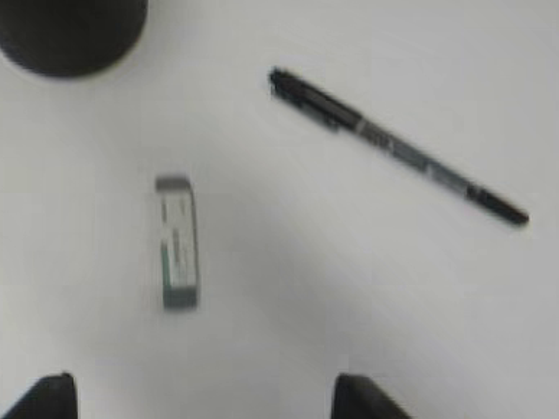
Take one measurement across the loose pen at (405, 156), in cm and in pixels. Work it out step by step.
Physical span ~ 13.6 cm
Opposite edges: (269, 77), (524, 225)
Apparent span = sqrt((524 - 269)**2 + (225 - 77)**2) = 295 px
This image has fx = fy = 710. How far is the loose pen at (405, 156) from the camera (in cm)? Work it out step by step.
Distance = focal length * physical span / apparent span = 710 * 13.6 / 295 = 32.7 cm
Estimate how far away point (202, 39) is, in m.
0.346
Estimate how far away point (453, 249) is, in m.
0.327
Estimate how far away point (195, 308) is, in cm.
32.5
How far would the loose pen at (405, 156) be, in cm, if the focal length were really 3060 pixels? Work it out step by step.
Distance = focal length * physical span / apparent span = 3060 * 13.6 / 295 = 141.1 cm
